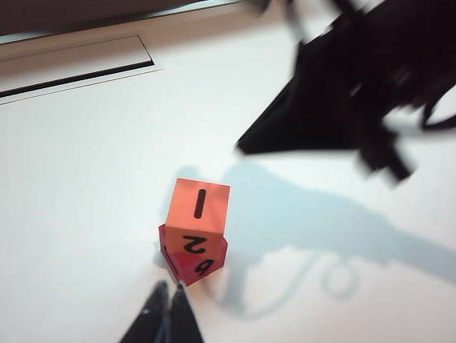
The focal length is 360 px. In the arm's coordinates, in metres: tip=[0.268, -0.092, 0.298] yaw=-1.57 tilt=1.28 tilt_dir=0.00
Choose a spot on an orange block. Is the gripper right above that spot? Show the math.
Orange block: at (198, 205)
Where the gripper would land: below the picture
Offset right in the picture ~ 0.001 m
Offset up in the picture ~ 0.151 m
Picture right, in the arm's axes = (cos(yaw), sin(yaw)) = (cos(-1.57), sin(-1.57)) = (0.001, -1.000)
Picture up, in the arm's axes = (-sin(yaw), cos(yaw)) = (1.000, 0.001)
Move = offset right * picture right + offset up * picture up = 0.001 * (0.001, -1.000) + 0.151 * (1.000, 0.001) = (0.151, -0.001) m
New position = tip + move = (0.268, -0.092) + (0.151, -0.001) = (0.419, -0.093) m
Distance to move = sqrt(0.151**2 + (-0.001)**2) = 0.151 m
Lined up (within 0.02 m)? 0.151 >= 0.02, so no
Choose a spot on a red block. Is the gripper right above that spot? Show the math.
Red block: at (194, 263)
Where the gripper would land: below the picture
Offset right in the picture ~ -0.003 m
Offset up in the picture ~ 0.126 m
Picture right, in the arm's axes = (cos(yaw), sin(yaw)) = (cos(-1.57), sin(-1.57)) = (0.001, -1.000)
Picture up, in the arm's axes = (-sin(yaw), cos(yaw)) = (1.000, 0.001)
Move = offset right * picture right + offset up * picture up = -0.003 * (0.001, -1.000) + 0.126 * (1.000, 0.001) = (0.126, 0.003) m
New position = tip + move = (0.268, -0.092) + (0.126, 0.003) = (0.394, -0.089) m
Distance to move = sqrt(0.126**2 + 0.003**2) = 0.126 m
Lined up (within 0.02 m)? 0.126 >= 0.02, so no
